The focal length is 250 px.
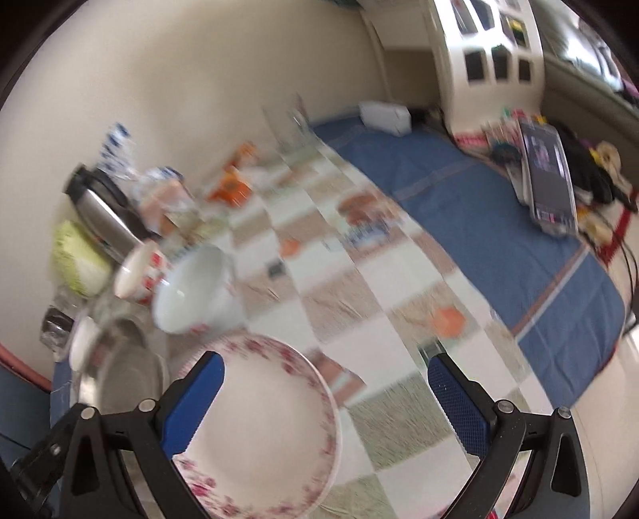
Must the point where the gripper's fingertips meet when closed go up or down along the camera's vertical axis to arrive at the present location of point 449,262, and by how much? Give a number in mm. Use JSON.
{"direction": "up", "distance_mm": 55}

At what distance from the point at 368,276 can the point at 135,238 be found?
0.52 meters

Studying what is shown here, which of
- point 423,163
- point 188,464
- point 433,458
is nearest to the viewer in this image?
point 433,458

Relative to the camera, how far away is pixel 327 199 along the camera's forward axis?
1.075 feet

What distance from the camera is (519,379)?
0.14m

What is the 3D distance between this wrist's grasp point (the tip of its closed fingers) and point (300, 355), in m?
0.06

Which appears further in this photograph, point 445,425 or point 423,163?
point 423,163

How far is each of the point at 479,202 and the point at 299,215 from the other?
240 millimetres

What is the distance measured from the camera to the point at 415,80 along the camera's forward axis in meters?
0.47

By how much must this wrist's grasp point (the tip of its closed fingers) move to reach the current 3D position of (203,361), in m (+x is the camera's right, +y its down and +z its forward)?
(-0.054, -0.001, -0.035)

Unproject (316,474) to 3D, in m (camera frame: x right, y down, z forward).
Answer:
(-0.006, 0.146, 0.143)

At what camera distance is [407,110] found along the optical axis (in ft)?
1.17

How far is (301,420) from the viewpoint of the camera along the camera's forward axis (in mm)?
177

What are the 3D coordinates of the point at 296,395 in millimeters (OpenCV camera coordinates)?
(-23, 96, 190)

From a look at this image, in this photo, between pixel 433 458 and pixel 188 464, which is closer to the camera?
pixel 433 458

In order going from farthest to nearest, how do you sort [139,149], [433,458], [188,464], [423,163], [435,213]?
[139,149], [423,163], [435,213], [188,464], [433,458]

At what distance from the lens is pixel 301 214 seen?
32.8cm

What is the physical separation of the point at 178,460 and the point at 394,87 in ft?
2.66

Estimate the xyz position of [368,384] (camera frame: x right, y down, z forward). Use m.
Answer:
(0.036, 0.084, 0.185)

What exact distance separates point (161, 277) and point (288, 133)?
1.227ft

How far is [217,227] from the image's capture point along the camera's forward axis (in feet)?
1.26

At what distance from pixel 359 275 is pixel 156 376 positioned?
258 millimetres

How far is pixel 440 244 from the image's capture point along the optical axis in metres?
0.23

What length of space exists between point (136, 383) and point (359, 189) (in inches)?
15.59

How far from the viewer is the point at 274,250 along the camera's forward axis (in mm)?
303

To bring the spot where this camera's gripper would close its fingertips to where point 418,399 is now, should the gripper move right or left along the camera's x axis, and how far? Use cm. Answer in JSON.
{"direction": "right", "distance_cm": 7.3}

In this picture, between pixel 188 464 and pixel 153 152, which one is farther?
pixel 153 152
